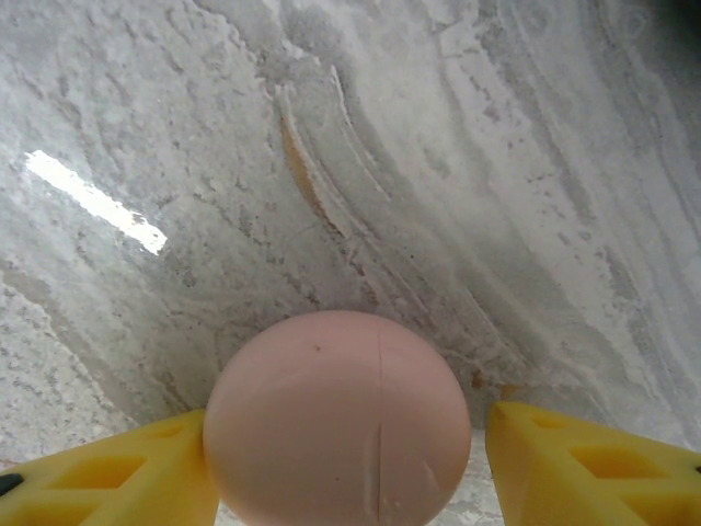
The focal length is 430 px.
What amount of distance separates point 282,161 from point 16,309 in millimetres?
59

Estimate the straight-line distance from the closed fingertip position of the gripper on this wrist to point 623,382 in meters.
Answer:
0.060

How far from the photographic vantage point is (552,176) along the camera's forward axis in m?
0.077

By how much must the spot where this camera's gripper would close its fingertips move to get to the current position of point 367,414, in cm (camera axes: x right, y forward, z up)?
(0.2, -2.1, 1.0)

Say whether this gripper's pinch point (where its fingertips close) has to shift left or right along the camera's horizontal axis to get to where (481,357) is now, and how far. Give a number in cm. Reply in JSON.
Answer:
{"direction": "right", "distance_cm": 2.6}

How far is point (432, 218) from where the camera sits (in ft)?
0.259

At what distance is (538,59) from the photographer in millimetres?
70

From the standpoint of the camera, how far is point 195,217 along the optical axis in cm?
7.7

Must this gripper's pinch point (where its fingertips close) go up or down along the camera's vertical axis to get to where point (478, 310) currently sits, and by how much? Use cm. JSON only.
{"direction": "up", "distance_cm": 2.6}

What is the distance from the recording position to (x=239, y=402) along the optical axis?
7.3 cm

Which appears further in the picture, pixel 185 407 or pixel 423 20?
pixel 185 407

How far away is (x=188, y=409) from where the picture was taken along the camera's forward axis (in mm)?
92

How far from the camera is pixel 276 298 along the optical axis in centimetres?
8.3

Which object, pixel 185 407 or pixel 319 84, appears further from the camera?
pixel 185 407

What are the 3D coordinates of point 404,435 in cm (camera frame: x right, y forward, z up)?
(0.9, 7.4, -3.0)

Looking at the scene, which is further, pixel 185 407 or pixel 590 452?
pixel 185 407

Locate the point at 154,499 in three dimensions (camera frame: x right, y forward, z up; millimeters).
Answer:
(-29, 63, -35)

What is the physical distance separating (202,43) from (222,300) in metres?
0.045

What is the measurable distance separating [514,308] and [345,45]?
58mm

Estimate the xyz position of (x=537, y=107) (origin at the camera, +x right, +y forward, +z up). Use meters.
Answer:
(0.032, 0.073, 0.027)

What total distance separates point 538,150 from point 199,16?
6.0cm

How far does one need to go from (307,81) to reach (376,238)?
0.030 meters

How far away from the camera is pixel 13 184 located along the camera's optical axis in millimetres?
74

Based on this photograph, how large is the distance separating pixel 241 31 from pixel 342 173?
0.027m

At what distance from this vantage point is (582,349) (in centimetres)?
9.0
